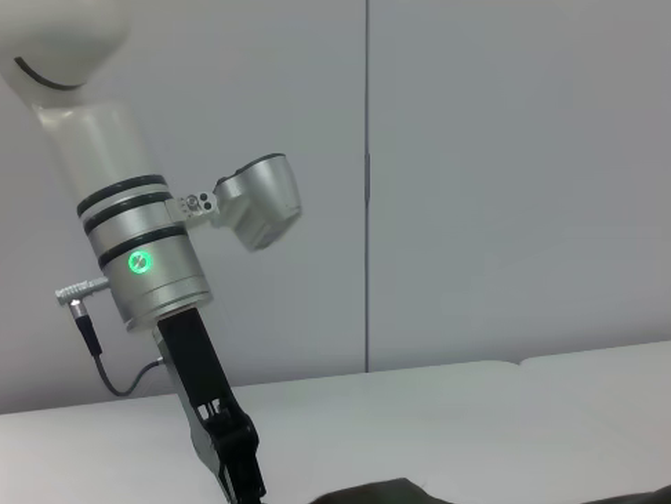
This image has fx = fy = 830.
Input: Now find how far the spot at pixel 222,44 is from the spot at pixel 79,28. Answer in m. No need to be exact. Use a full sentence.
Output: Taking depth into account, the spot at pixel 79,28 and the spot at pixel 222,44 are 0.30 meters apart.
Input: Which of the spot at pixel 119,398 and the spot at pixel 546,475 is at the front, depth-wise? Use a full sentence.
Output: Checking the spot at pixel 119,398 against the spot at pixel 546,475, the one with less depth is the spot at pixel 546,475.
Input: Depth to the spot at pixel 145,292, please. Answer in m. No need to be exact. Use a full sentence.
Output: The camera is separated from the spot at pixel 145,292 by 0.50 meters.
